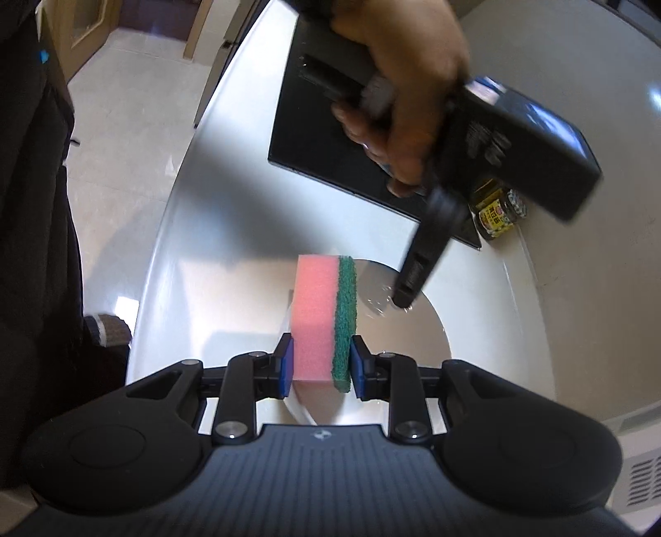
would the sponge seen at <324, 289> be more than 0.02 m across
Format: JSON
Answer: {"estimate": true}
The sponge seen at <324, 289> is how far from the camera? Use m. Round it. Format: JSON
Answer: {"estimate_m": 0.16}
